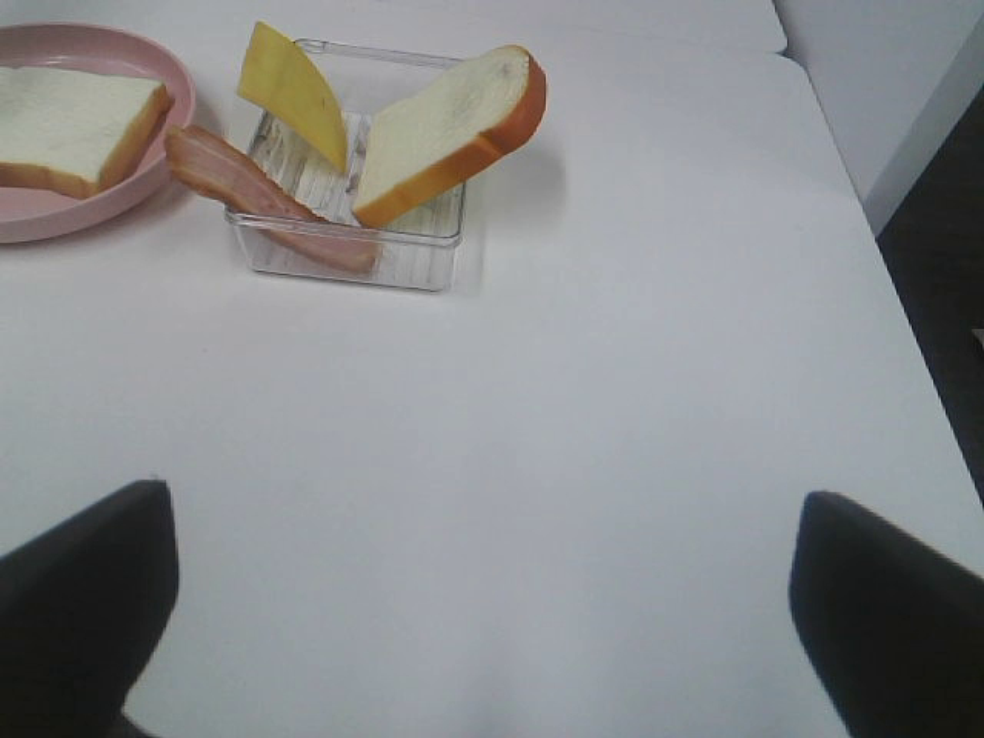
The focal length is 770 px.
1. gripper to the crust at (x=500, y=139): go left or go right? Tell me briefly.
Confirmed: right.
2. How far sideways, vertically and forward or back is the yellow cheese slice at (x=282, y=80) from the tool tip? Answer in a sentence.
You'd move 4.9 inches to the left, 2.0 inches up and 16.5 inches forward.
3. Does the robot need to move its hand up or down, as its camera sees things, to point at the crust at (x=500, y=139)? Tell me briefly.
Up, as the camera sees it.
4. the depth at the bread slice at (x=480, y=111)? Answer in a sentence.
The camera is 17.5 inches from the bread slice at (x=480, y=111).
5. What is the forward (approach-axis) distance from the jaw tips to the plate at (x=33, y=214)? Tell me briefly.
14.2 inches forward.
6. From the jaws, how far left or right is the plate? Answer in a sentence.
That's 10.4 inches to the left.
